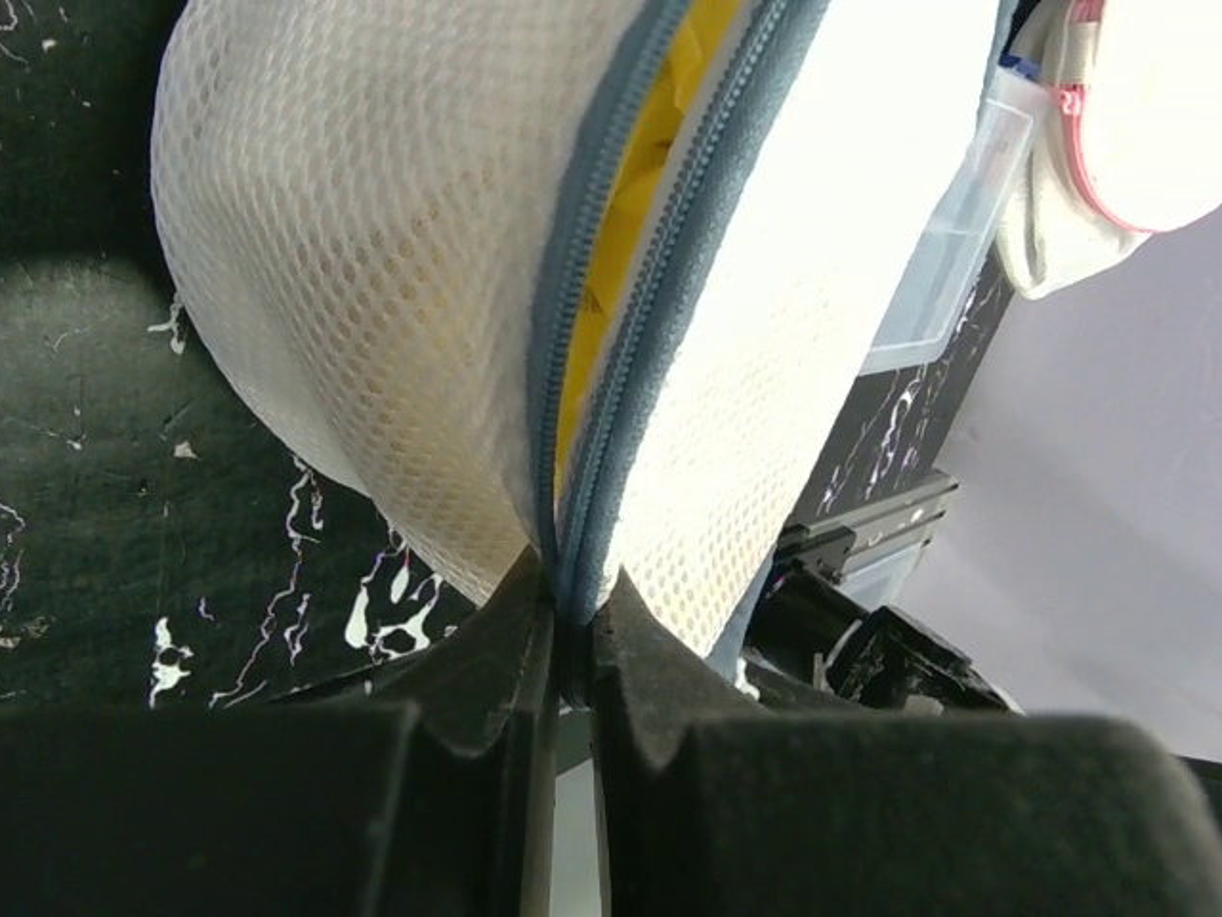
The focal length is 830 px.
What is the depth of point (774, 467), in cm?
18.8
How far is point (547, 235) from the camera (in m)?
0.108
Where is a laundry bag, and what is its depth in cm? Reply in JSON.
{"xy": [541, 218], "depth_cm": 10.8}
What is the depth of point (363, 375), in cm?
13.6
